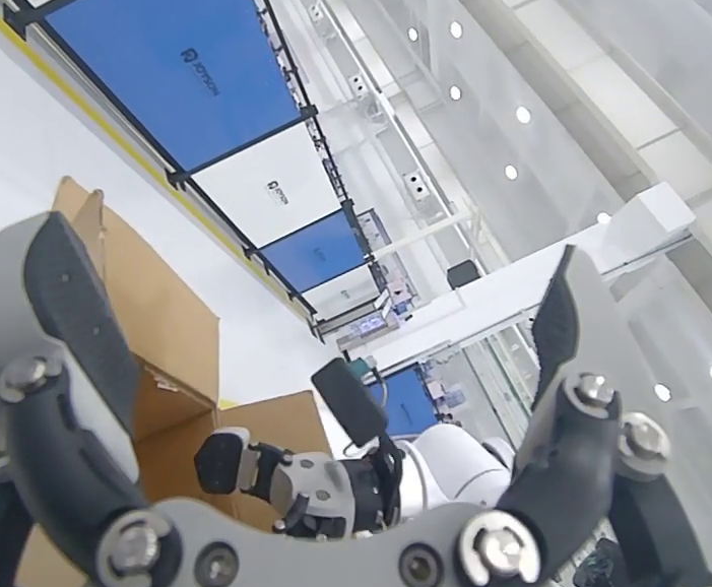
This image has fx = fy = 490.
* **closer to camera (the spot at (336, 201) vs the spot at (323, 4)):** spot at (336, 201)
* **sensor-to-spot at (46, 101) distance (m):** 2.01
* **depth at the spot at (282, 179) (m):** 3.72
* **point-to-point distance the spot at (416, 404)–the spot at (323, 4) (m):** 6.27
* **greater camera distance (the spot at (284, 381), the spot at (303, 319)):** spot at (303, 319)
